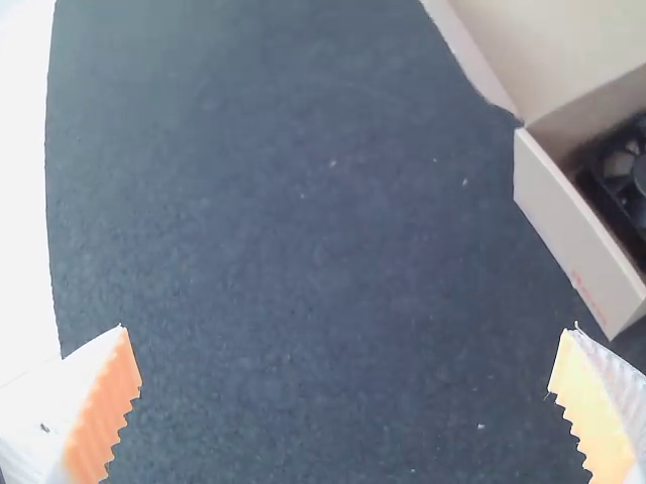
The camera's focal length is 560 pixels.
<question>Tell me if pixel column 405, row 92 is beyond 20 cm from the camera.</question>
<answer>Yes.</answer>
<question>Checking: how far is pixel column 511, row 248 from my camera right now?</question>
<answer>I'd estimate 37.3 cm.</answer>
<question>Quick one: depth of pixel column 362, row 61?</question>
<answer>That's 47.5 cm.</answer>
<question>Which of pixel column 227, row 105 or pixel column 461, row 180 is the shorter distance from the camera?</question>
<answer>That would be pixel column 461, row 180.</answer>
